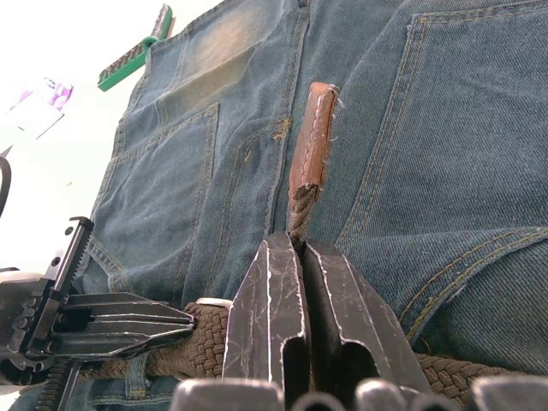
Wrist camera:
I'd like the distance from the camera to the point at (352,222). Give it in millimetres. 174 millimetres
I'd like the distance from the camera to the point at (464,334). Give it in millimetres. 115 millimetres
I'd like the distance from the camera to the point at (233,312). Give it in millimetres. 68 millimetres
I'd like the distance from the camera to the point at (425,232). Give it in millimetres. 153 millimetres
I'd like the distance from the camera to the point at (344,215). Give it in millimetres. 178 millimetres
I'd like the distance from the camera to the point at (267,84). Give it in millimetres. 273 millimetres
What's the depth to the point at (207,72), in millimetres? 344 millimetres
